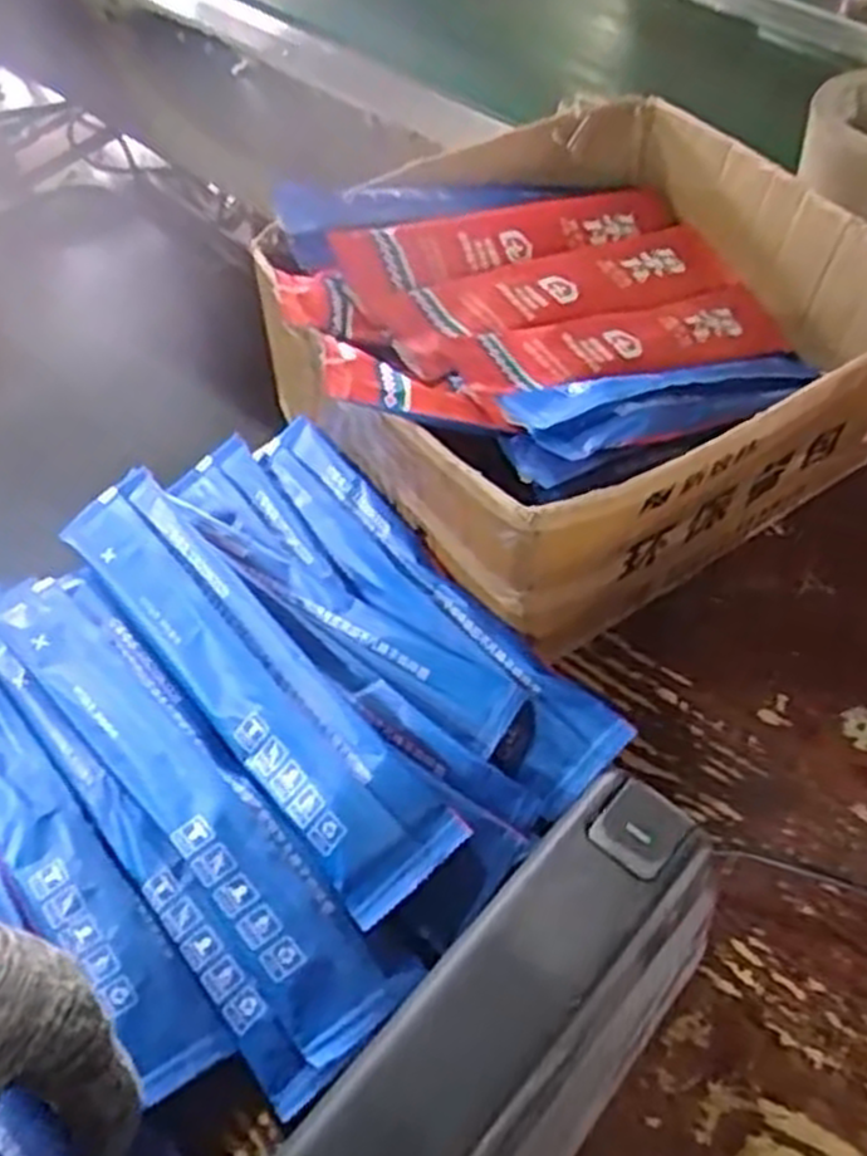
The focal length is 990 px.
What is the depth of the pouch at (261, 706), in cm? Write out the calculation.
Endpoints: (84, 512), (421, 883)
Real size ≈ 24.2 cm
Size in pixels = √((421 − 84)² + (883 − 512)²) = 501 px
Depth = focal length × real size ÷ size in pixels = 990 × 24.2 ÷ 501 = 47.8 cm
